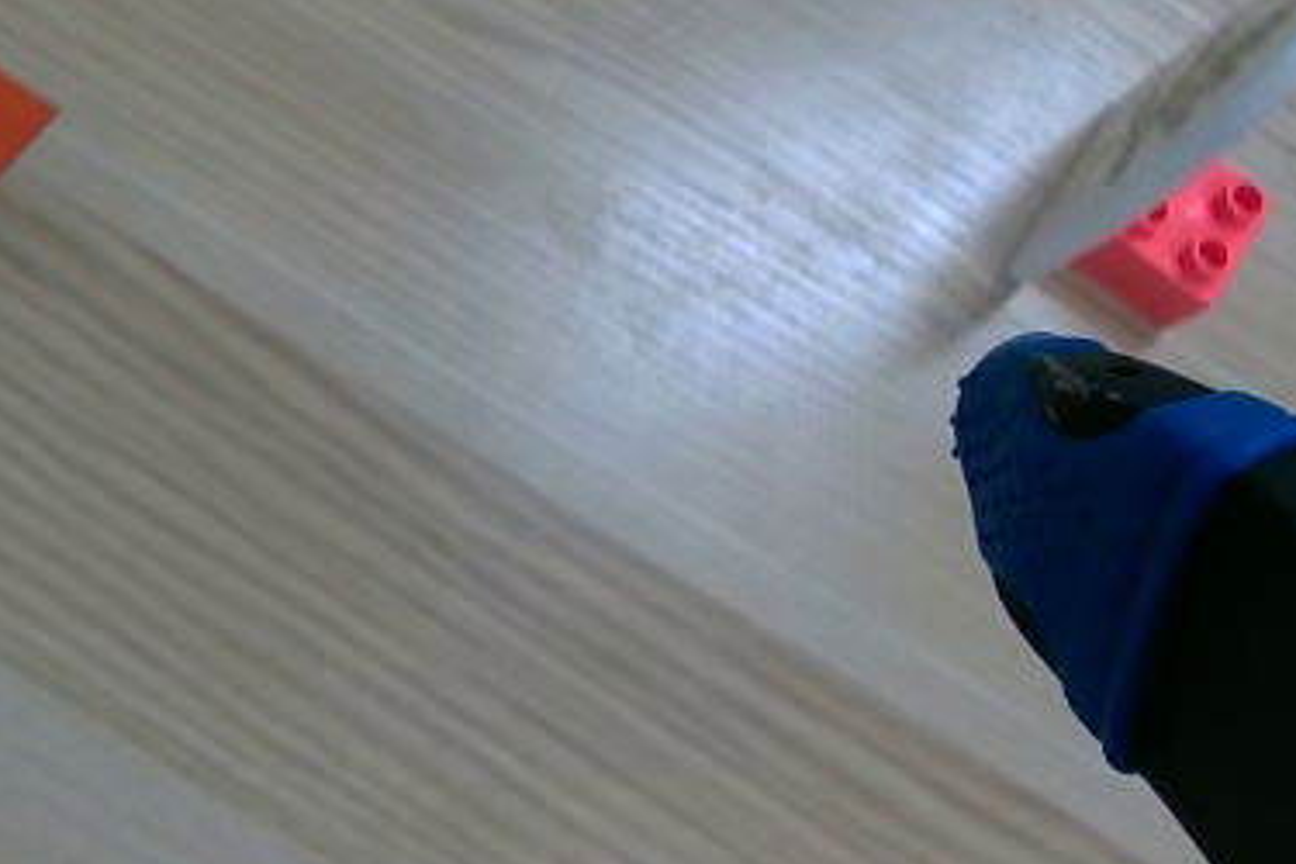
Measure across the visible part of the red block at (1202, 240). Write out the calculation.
Actual size ≈ 3.9 cm
Edge pixels: (1116, 302), (1265, 196)
Apparent size = sqrt((1265 - 1116)^2 + (302 - 196)^2) = 183 px
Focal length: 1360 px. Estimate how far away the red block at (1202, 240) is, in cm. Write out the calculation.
Distance = focal length * actual size / apparent size = 1360 * 3.9 / 183 = 29.0 cm
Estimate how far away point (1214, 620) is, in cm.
8.9
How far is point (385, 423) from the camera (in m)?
0.278
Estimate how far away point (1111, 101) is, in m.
0.321
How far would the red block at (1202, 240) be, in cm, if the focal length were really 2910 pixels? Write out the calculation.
Distance = focal length * actual size / apparent size = 2910 * 3.9 / 183 = 62.0 cm
